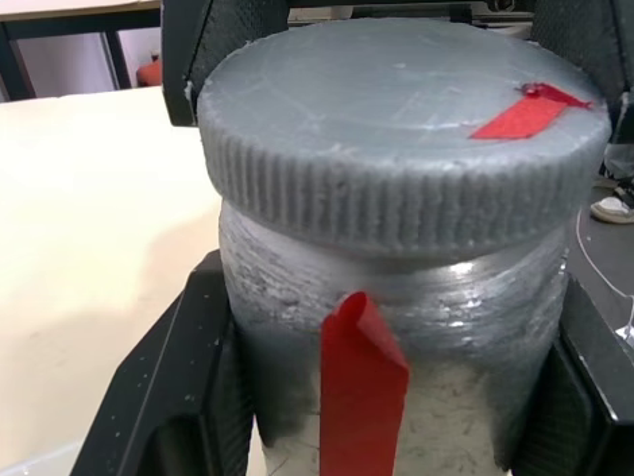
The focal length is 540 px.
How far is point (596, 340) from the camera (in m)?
0.066
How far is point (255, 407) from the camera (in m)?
0.078
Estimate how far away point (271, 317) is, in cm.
6.3
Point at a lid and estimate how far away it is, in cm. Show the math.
Location: (399, 93)
Endpoints: (203, 137), (606, 137)
Size in the image = 606 − 203 = 403 px
True size ≈ 4.4 cm
Distance = focal length × true size / size in the image = 540 × 4.4 / 403 = 5.9 cm
